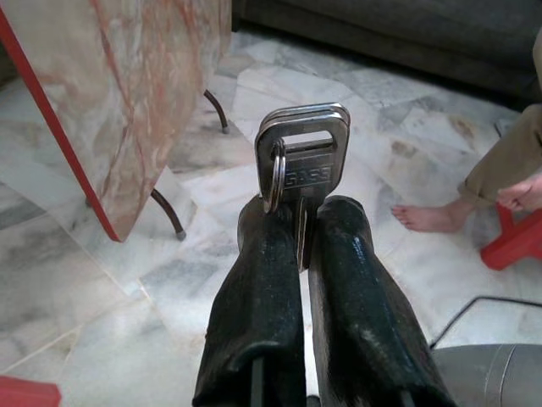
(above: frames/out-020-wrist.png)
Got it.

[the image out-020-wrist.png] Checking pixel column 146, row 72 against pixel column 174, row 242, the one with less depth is pixel column 146, row 72.
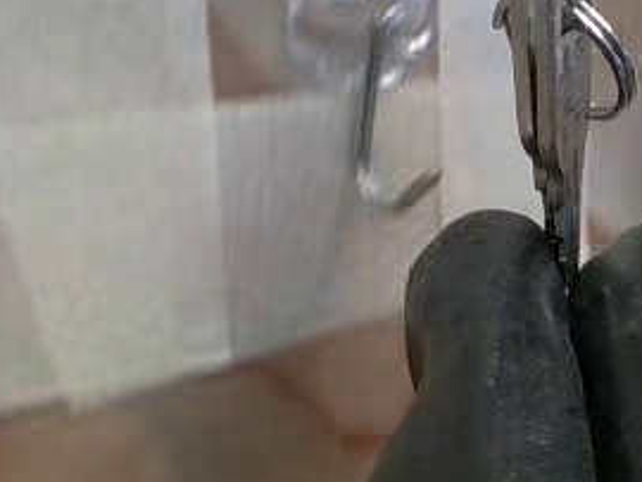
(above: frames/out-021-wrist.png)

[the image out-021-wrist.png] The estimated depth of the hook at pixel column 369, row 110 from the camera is 124 millimeters.
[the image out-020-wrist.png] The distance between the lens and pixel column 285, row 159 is 79 millimeters.
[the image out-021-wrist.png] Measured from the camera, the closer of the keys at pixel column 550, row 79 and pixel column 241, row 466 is the keys at pixel column 550, row 79.
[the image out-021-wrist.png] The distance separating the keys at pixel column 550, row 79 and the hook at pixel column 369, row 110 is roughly 33 millimeters.
